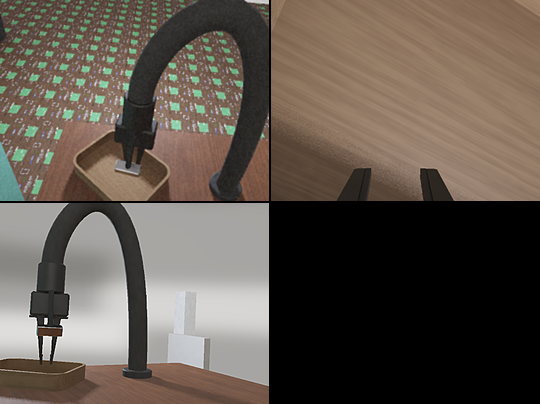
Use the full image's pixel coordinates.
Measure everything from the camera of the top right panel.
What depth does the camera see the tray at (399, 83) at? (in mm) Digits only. 122
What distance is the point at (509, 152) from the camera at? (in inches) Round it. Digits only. 5
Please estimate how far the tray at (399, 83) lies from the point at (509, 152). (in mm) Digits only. 75
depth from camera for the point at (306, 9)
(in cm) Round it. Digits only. 11
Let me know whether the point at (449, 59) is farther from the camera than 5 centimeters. Yes
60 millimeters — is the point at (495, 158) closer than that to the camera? No
